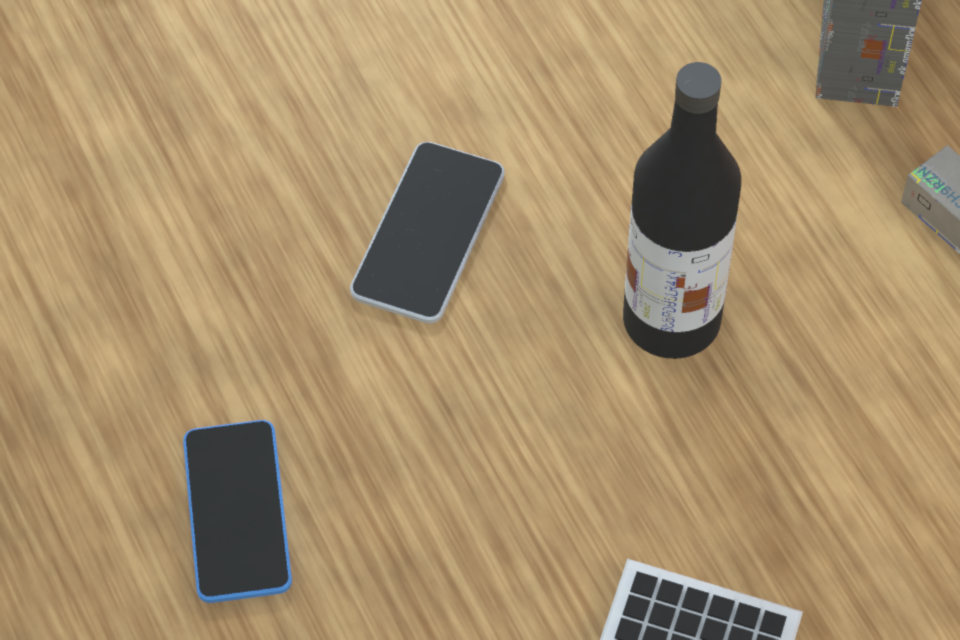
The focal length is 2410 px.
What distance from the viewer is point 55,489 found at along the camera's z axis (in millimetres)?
1783

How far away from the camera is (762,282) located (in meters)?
1.871

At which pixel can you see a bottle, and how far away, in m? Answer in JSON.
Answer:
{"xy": [682, 225], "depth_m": 1.680}

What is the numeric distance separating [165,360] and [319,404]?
12.5cm

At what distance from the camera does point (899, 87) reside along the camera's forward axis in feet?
6.345

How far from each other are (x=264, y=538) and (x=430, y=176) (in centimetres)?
33.9

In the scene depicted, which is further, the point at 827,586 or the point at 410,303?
the point at 410,303

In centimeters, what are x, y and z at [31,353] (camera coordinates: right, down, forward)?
(-34.3, 2.6, 184.4)

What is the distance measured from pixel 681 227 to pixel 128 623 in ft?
1.590

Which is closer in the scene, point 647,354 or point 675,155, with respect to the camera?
point 675,155

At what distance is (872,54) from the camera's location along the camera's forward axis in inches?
74.93

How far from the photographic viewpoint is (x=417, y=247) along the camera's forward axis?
188.1 cm

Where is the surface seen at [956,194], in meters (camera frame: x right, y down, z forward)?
(0.368, -0.097, 1.864)

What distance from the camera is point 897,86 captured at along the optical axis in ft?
6.343

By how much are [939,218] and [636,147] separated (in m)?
0.247

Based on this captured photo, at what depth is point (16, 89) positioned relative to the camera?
1974 millimetres

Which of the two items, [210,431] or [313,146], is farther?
[313,146]

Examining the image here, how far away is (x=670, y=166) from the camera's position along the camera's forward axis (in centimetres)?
165.7
